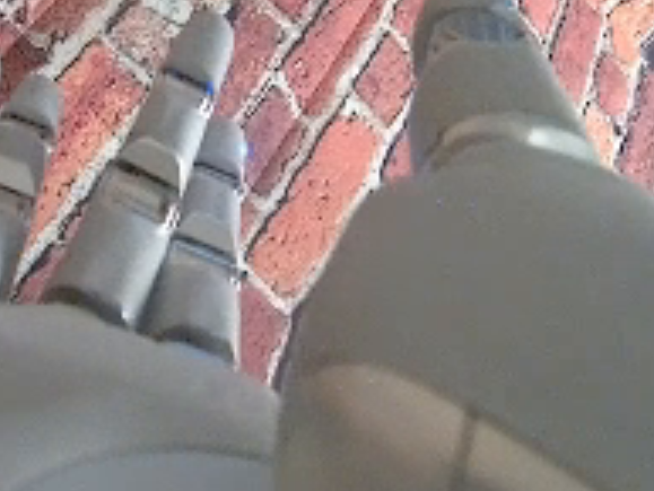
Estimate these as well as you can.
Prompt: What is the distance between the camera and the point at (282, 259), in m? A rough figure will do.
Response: The distance between the lens and the point at (282, 259) is 0.65 m.

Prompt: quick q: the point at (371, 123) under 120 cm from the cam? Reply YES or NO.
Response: YES

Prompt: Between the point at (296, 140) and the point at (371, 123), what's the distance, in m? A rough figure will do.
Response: A straight line from the point at (296, 140) to the point at (371, 123) would be 0.09 m long.

